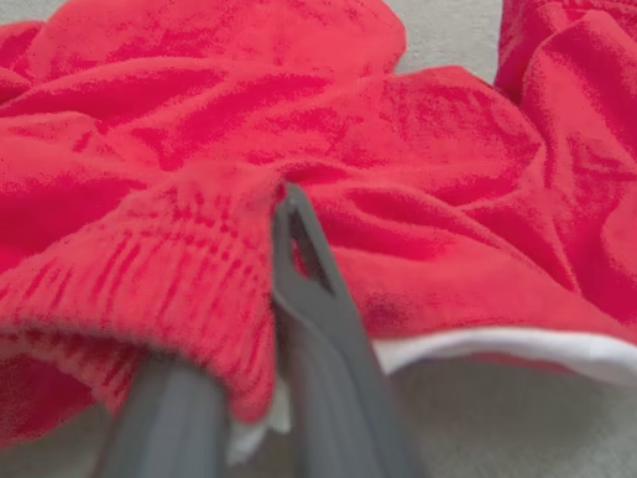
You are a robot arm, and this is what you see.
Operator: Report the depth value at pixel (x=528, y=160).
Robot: Depth: 19.6 centimeters.
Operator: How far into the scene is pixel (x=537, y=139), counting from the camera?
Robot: Depth: 20.1 centimeters.
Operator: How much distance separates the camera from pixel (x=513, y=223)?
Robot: Somewhere near 17.7 centimeters.
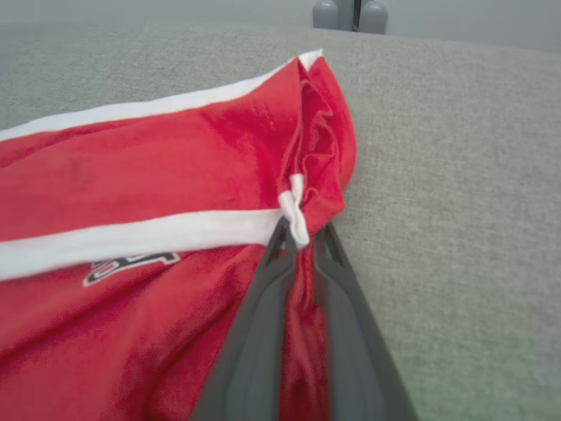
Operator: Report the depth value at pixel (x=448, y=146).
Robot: Depth: 11.2 centimeters.
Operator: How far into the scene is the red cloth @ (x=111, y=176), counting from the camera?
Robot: Depth: 11.5 centimeters.
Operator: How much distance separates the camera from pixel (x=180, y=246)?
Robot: Somewhere near 9.7 centimeters.
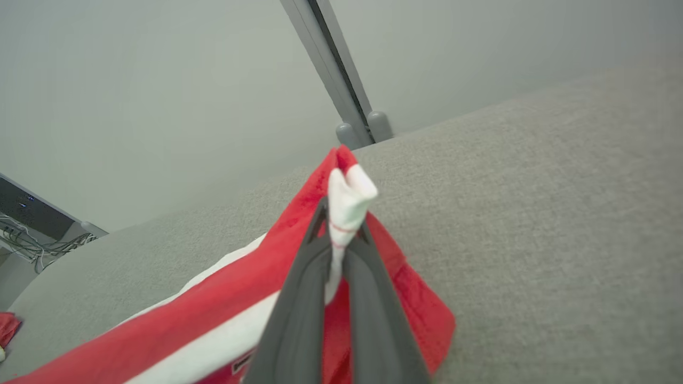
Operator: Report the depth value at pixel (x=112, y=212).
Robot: Depth: 79.7 centimeters.
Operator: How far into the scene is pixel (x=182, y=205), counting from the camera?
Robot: Depth: 74.1 centimeters.
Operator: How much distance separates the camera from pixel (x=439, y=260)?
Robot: Somewhere near 14.1 centimeters.
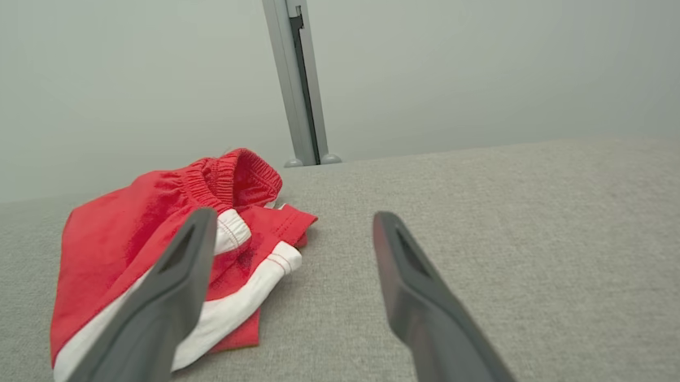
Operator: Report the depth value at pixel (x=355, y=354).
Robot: Depth: 21.1 centimeters.
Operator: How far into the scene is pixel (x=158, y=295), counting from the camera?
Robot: Depth: 7.4 centimeters.
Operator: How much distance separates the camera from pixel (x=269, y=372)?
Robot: Somewhere near 20.6 centimeters.
